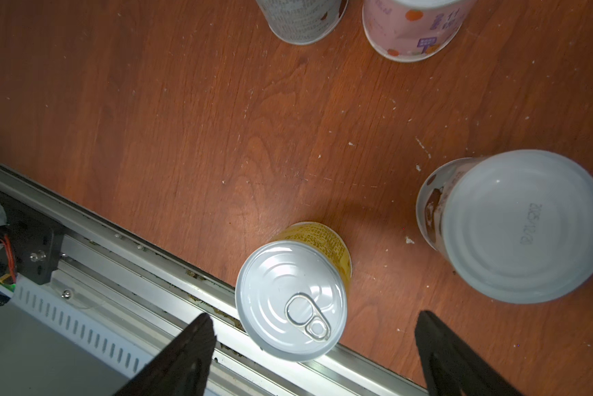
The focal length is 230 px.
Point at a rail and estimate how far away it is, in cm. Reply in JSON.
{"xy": [142, 249], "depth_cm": 24.9}
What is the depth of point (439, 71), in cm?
17.6
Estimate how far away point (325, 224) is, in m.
0.203
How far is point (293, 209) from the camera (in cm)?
20.8
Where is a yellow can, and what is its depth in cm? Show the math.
Location: (284, 288)
Opposite edges: (236, 284), (346, 296)
Span in pixels = √((346 − 236)² + (296 − 284)²) = 111 px
Real span ≈ 7.3 cm
Distance from the camera = focal length × real span / span in pixels = 230 × 7.3 / 111 = 15.1 cm
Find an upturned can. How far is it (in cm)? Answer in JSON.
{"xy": [525, 224], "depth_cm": 12.0}
